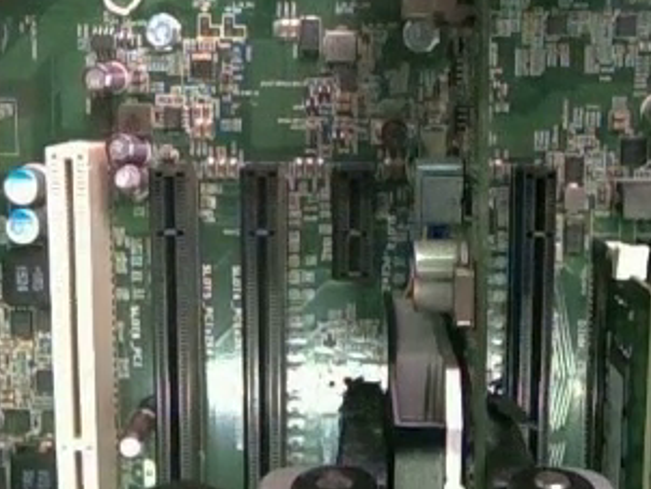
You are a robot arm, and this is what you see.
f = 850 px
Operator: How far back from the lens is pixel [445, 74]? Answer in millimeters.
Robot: 189 mm
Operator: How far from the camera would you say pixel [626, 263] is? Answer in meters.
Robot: 0.176 m
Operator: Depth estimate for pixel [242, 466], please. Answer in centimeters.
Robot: 21.0 cm
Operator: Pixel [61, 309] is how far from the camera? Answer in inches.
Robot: 7.6 in
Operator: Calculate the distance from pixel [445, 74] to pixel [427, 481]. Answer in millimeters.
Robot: 96 mm
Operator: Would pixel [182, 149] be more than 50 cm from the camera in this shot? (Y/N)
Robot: N
